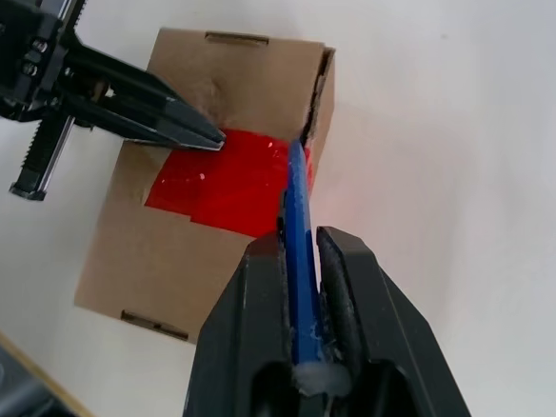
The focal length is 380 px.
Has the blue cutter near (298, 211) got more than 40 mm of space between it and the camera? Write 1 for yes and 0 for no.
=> 1
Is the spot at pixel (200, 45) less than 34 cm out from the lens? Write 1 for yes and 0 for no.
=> 1
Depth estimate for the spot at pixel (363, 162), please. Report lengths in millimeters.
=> 226 mm from the camera.
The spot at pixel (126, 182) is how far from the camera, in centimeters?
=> I'd say 17.6 cm.
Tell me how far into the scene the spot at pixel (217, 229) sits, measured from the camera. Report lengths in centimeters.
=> I'd estimate 16.1 cm.
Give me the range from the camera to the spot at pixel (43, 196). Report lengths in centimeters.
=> Depth: 18.0 cm.
